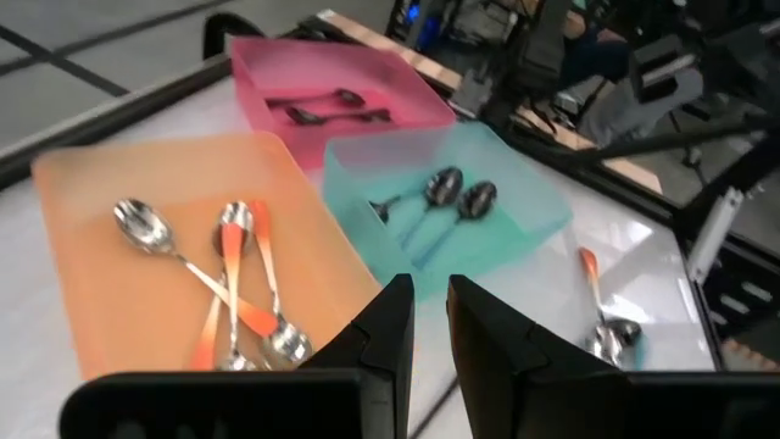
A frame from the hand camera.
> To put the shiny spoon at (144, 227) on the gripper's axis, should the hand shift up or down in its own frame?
Down.
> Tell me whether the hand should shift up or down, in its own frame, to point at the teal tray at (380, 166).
Down.
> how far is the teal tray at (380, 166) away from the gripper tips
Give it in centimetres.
~37.4 centimetres.
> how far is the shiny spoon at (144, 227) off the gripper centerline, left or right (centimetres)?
Left by 21.3 centimetres.
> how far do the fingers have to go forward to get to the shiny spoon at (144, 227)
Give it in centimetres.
~20.0 centimetres.
